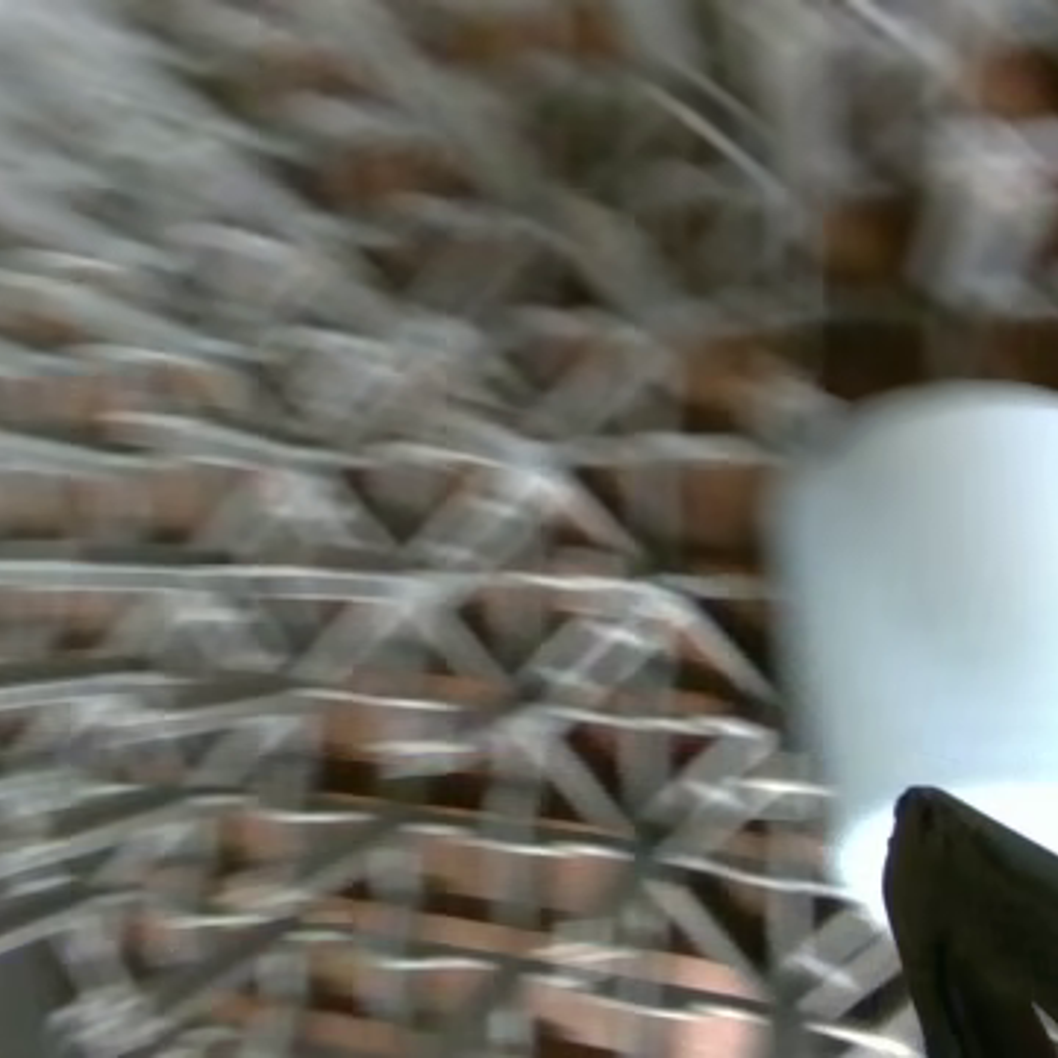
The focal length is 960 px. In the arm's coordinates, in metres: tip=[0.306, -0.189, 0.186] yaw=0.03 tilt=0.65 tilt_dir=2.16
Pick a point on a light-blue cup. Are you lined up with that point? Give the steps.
Light-blue cup: pixel (1006, 630)
Where the gripper would land if lowered vertically: (688, 718)
Error right in the picture ~ 0.068 m
Error up in the picture ~ 0.024 m
Picture right, in the arm's axes = (cos(yaw), sin(yaw)) = (cos(0.03), sin(0.03)) = (1.000, 0.030)
Picture up, in the arm's axes = (-sin(yaw), cos(yaw)) = (-0.030, 1.000)
Move = error right * picture right + error up * picture up = 0.068 * (1.000, 0.030) + 0.024 * (-0.030, 1.000) = (0.067, 0.026) m
Target = tip + move = (0.306, -0.189) + (0.067, 0.026) = (0.373, -0.163) m
Length of the move = sqrt(0.067**2 + 0.026**2) = 0.072 m
Lined up (within 0.02 m)? 0.072 >= 0.02, so no
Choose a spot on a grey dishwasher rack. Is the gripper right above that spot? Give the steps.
Grey dishwasher rack: pixel (245, 442)
Where the gripper would land if lowered vertically: (688, 718)
Error right in the picture ~ -0.144 m
Error up in the picture ~ 0.087 m
Picture right, in the arm's axes = (cos(yaw), sin(yaw)) = (cos(0.03), sin(0.03)) = (1.000, 0.030)
Picture up, in the arm's axes = (-sin(yaw), cos(yaw)) = (-0.030, 1.000)
Move = error right * picture right + error up * picture up = -0.144 * (1.000, 0.030) + 0.087 * (-0.030, 1.000) = (-0.147, 0.083) m
Target = tip + move = (0.306, -0.189) + (-0.147, 0.083) = (0.159, -0.106) m
Length of the move = sqrt((-0.147)**2 + 0.083**2) = 0.169 m
Lined up (within 0.02 m)? 0.169 >= 0.02, so no
